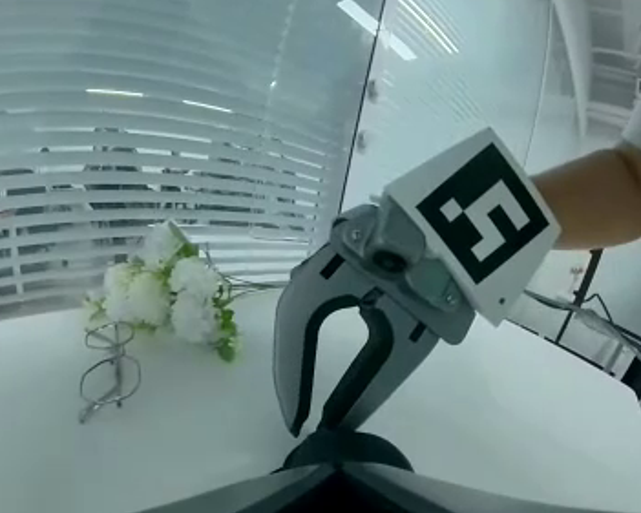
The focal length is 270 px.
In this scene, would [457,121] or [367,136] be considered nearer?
[367,136]

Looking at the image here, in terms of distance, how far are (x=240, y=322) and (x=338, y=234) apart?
0.256 metres

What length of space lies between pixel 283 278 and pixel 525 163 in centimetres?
134.2

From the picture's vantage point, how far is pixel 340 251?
155mm

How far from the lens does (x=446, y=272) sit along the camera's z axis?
15.1 centimetres

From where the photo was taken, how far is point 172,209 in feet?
1.233

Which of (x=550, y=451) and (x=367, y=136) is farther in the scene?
(x=367, y=136)

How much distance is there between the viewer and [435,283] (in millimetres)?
152

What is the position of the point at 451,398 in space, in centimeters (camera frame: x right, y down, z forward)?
(15.7, 16.2, 27.3)

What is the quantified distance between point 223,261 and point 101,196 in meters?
0.202

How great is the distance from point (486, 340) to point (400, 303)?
423mm

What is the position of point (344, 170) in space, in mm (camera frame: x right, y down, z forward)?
(43, -164, 535)

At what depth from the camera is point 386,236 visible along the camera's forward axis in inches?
5.43

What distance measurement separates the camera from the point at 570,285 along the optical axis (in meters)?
2.232

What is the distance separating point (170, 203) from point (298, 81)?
0.884ft

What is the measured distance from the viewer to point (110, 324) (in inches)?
11.10

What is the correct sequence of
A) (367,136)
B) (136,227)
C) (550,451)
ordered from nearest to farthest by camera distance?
(550,451)
(136,227)
(367,136)

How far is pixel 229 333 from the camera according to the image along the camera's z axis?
27.4cm

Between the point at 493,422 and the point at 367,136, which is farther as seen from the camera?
the point at 367,136

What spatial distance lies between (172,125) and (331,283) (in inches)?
13.21

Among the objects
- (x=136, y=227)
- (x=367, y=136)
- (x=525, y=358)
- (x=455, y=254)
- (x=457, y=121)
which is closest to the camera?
(x=455, y=254)

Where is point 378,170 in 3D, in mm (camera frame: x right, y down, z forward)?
(118, -182, 581)

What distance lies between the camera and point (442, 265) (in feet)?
0.490
